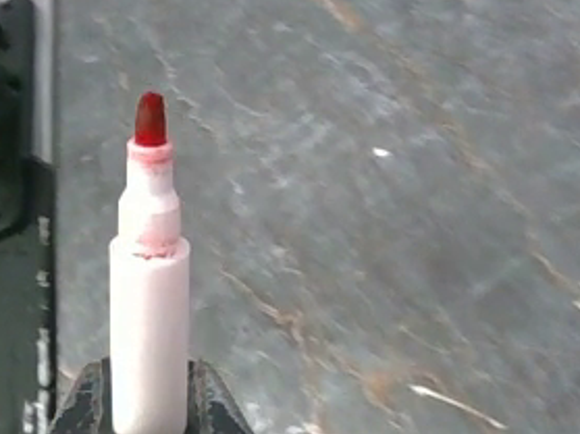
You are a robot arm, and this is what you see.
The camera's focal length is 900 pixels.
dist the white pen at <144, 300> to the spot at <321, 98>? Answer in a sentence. As the crow flies, the white pen at <144, 300> to the spot at <321, 98> is 32.4 cm.
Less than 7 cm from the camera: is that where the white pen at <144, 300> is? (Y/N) N
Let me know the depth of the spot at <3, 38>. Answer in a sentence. From the look of it, the spot at <3, 38> is 54.3 cm from the camera.
